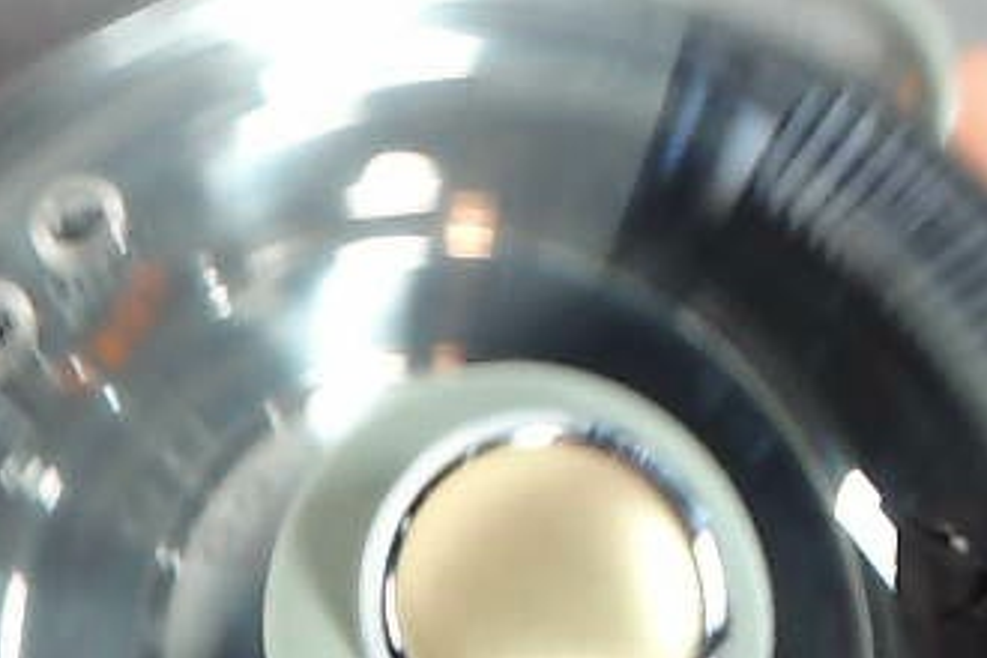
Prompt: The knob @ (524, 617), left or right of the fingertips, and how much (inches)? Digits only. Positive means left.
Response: -0.4

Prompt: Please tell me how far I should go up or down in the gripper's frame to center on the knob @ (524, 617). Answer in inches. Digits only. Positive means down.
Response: 1.1

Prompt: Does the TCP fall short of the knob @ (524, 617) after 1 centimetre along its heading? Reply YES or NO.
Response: YES

